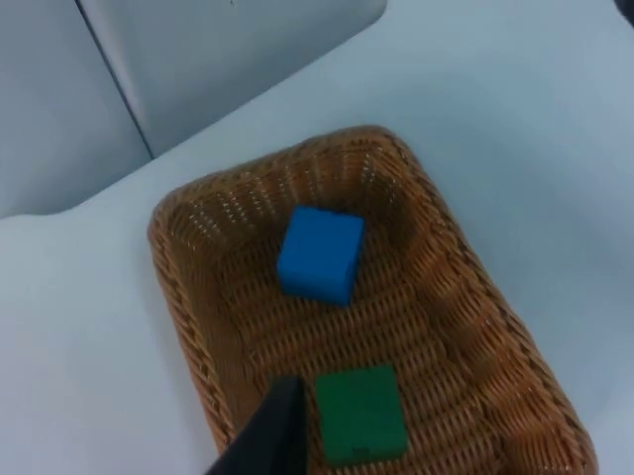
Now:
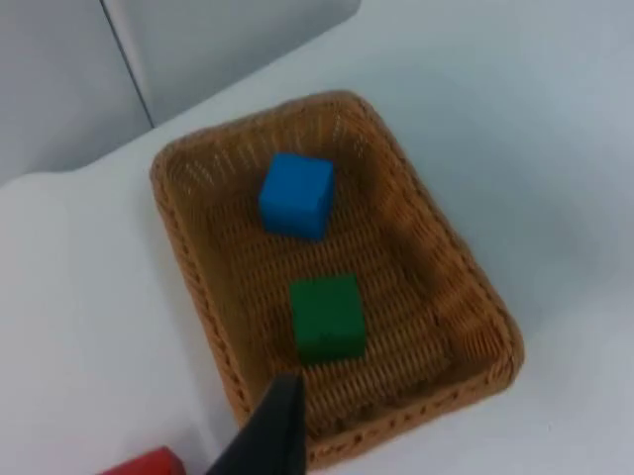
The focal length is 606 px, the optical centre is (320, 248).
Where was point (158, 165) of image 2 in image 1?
[157, 222]
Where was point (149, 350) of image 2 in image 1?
[149, 440]
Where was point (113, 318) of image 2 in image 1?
[107, 398]
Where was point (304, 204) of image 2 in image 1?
[330, 273]
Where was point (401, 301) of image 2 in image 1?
[443, 384]
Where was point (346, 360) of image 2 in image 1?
[380, 463]
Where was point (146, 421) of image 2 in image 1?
out of view
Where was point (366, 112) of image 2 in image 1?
[401, 154]
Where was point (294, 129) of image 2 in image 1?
[316, 171]
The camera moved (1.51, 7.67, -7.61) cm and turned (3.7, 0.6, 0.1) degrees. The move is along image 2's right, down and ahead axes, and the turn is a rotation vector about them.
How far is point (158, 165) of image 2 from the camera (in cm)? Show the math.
Same point in image 1: (157, 222)
Lens distortion: small
Corrected for the turn = (157, 222) rotated by (-3.7, -0.6, -0.1) degrees = (150, 261)
Parallax in y = 261 − 165 = 96 px
Pixels from centre = 261 − 248 = 13 px
Depth = (focal length × move down − pixels from centre × move ahead) / parallax = (606 × 7.67 − 13 × (-7.61)) / 96 = (4648.02 − (-98.93)) / 96 = 4746.95 / 96 = 49.4 cm
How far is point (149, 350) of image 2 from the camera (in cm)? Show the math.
Same point in image 1: (149, 440)
Lens distortion: small
Corrected for the turn = (149, 440) rotated by (-3.7, -0.6, -0.1) degrees = (138, 485)
Parallax in y = 485 − 350 = 135 px
Pixels from centre = 485 − 248 = 237 px
Depth = (focal length × move down − pixels from centre × move ahead) / parallax = (606 × 7.67 − 237 × (-7.61)) / 135 = (4648.02 − (-1803.57)) / 135 = 6451.59 / 135 = 47.8 cm
